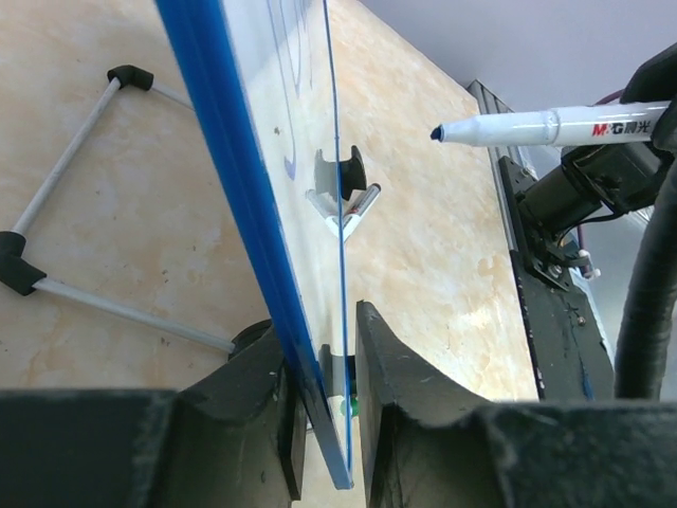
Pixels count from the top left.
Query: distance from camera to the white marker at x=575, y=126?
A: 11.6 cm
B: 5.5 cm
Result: A
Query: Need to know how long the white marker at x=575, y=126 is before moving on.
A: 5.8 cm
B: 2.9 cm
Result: A
